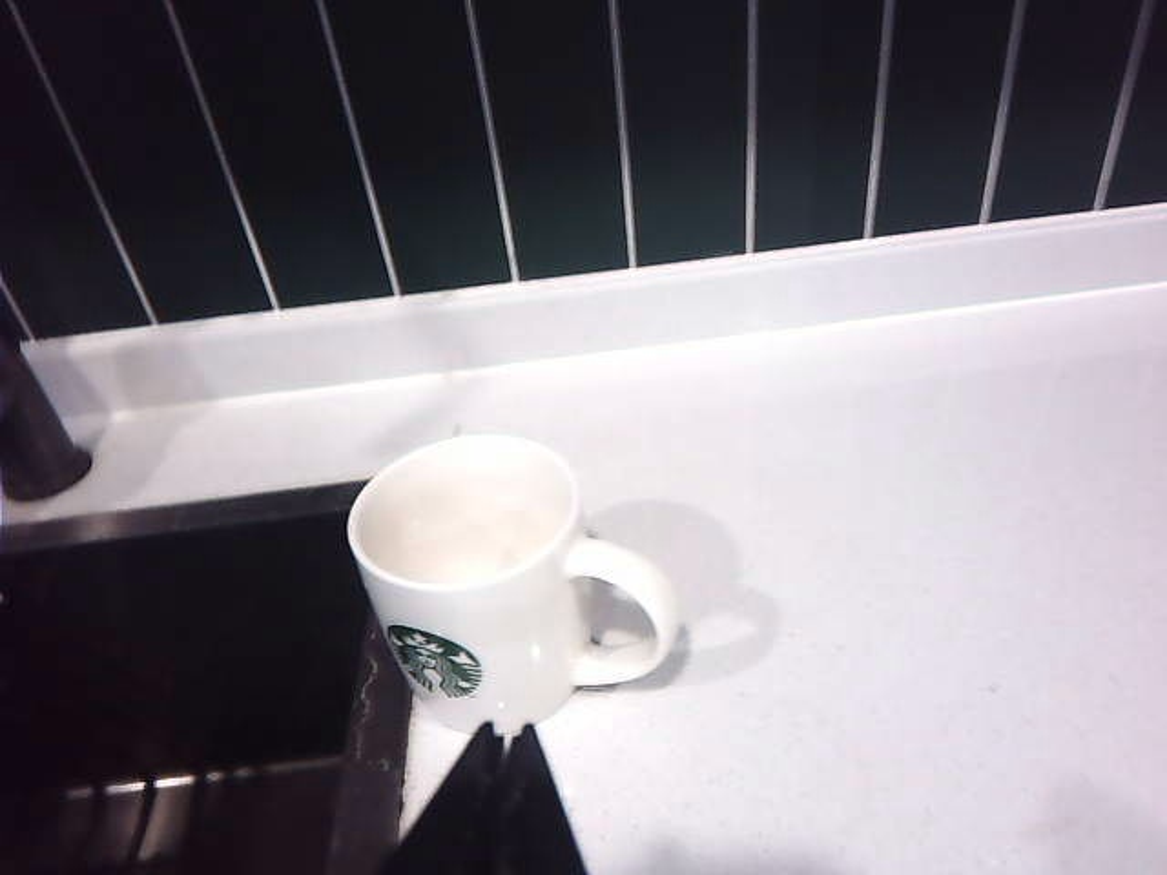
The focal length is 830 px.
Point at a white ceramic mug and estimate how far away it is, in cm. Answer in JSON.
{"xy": [471, 547], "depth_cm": 35.3}
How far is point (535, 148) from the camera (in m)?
0.495
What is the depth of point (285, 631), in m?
0.493
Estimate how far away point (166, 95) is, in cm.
46.0
